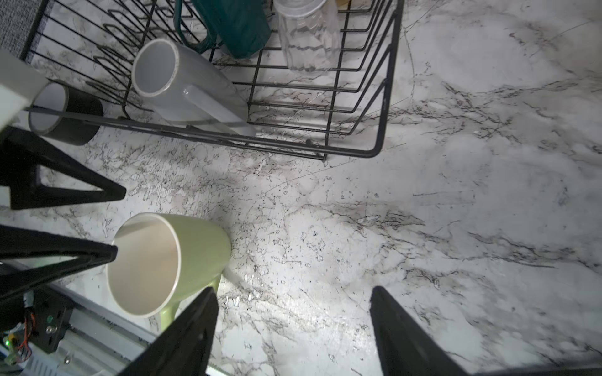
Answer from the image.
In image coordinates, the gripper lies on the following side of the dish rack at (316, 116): left.
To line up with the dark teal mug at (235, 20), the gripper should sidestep left.
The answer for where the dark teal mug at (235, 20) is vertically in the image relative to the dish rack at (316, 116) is up.
